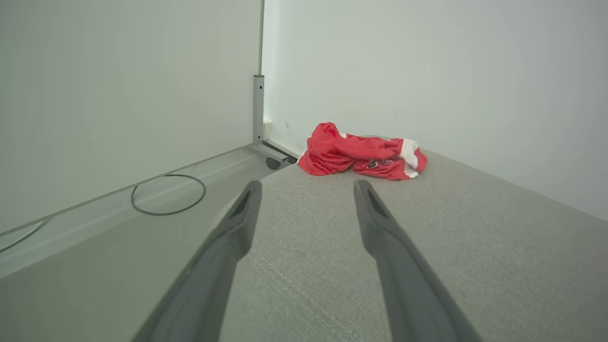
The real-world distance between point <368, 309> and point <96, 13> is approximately 76.3 cm.
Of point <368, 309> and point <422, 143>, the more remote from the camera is point <422, 143>.
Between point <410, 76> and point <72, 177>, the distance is 94.1 cm.
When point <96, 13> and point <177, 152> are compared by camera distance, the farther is point <177, 152>.
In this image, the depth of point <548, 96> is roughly 49.5 cm.
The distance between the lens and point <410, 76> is 66.0 cm.
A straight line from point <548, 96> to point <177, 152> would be 102.1 cm long.
